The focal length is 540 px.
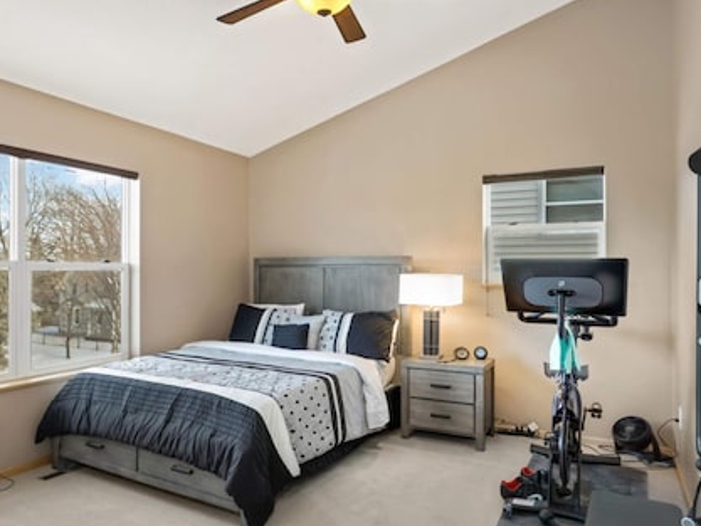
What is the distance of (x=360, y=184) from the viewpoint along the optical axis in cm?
488

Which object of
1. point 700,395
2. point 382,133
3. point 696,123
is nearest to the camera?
point 700,395

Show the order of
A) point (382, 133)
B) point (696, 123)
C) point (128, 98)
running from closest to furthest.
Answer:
point (696, 123), point (128, 98), point (382, 133)

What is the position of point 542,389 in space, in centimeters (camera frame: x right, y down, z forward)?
(143, 95, 422)

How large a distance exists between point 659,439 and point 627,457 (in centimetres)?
33

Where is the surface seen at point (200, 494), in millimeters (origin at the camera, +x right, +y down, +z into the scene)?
(-794, 1225, 2795)

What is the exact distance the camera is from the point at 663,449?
3862 mm

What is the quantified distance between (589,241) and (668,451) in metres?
1.52

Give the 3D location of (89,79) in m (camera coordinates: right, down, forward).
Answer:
(-1.72, -1.21, 3.48)

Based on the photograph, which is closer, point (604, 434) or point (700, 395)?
point (700, 395)

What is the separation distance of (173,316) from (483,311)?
255 cm

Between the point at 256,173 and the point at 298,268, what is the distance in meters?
1.12

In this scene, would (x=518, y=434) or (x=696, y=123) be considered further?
(x=518, y=434)

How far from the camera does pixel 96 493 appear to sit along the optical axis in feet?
9.87

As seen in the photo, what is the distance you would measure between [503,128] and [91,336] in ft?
11.6

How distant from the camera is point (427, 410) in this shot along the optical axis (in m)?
4.08

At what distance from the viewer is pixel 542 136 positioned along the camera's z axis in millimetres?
4234

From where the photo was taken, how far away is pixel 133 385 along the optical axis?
3.12 m

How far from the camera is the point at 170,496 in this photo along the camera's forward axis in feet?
9.83

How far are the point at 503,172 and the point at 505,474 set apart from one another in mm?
2227

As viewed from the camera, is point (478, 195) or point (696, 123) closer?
point (696, 123)

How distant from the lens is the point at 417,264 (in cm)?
462

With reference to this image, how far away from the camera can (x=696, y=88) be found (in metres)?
2.89
